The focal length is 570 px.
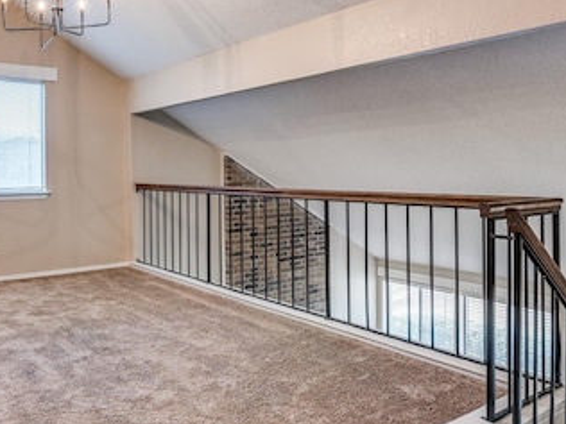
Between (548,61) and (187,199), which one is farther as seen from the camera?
(187,199)

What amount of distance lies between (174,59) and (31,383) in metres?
3.02

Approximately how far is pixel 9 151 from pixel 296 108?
8.99 feet

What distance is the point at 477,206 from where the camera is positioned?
9.11 ft

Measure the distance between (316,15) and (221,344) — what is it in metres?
2.12

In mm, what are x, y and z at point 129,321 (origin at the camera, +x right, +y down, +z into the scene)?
(-1076, 757, 3942)

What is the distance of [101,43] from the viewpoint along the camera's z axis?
5.05 m

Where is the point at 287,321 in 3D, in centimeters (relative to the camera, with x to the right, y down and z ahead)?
(1, 74, 403)

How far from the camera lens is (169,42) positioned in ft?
15.0

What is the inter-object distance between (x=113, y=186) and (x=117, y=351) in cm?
278

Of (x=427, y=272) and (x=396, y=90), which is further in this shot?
(x=427, y=272)

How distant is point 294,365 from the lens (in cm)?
318

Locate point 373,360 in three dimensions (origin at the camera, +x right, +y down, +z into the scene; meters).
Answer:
(0.47, 0.80, 3.31)

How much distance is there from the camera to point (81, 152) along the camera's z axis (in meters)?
5.50

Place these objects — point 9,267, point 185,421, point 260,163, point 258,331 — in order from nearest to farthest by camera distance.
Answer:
point 185,421
point 258,331
point 9,267
point 260,163

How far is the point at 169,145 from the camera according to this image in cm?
606

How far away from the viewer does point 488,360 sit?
8.18ft

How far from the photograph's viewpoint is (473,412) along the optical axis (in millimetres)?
2650

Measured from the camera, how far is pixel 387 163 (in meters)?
4.73

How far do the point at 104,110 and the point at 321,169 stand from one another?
7.47ft

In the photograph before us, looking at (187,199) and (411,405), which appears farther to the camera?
(187,199)

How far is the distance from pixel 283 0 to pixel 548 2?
153 cm

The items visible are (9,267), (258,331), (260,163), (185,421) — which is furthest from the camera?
(260,163)
